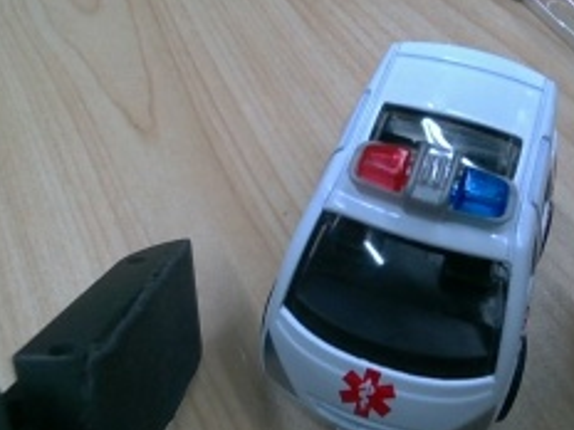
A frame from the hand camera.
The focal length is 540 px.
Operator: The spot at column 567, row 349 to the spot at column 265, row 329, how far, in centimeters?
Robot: 5.7 cm
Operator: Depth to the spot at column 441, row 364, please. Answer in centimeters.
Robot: 7.7 cm
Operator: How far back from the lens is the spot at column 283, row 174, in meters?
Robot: 0.122 m
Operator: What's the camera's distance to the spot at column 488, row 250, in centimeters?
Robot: 7.8 cm
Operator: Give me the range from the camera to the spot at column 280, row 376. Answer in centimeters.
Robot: 8.7 cm
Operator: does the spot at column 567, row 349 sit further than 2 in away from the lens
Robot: yes
